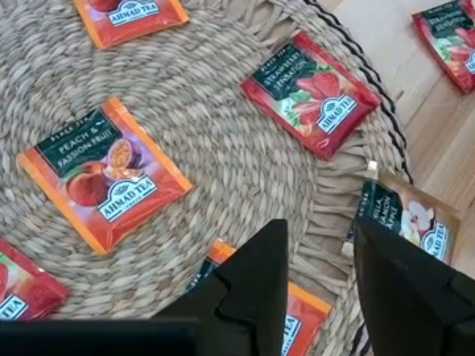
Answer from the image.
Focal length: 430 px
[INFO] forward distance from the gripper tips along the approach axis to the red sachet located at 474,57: 24.3 centimetres
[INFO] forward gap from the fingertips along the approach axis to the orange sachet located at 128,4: 21.1 centimetres
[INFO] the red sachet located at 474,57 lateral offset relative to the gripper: Right by 13.6 centimetres
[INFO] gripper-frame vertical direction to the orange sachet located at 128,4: Up
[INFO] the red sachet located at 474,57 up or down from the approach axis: Up
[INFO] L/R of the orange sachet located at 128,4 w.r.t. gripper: Left
